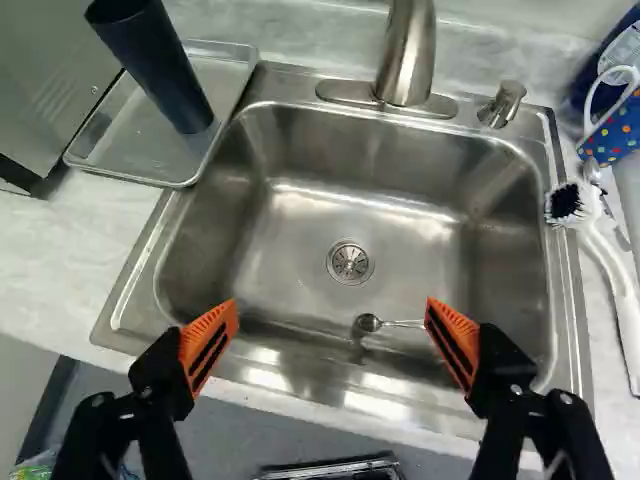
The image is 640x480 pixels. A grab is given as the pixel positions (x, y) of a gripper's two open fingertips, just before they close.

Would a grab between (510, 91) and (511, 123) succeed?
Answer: Yes

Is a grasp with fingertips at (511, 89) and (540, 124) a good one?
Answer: No

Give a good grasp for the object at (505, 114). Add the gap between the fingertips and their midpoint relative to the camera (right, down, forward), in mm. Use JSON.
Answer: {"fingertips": [[489, 88], [517, 123]], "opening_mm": 84, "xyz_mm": [295, -246, 399]}

